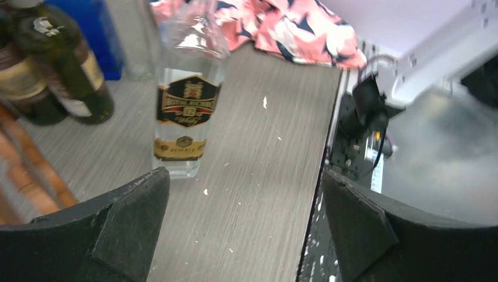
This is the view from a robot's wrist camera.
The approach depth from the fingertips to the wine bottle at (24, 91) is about 0.207 m.
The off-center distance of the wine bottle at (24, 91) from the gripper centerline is 0.321 m left.
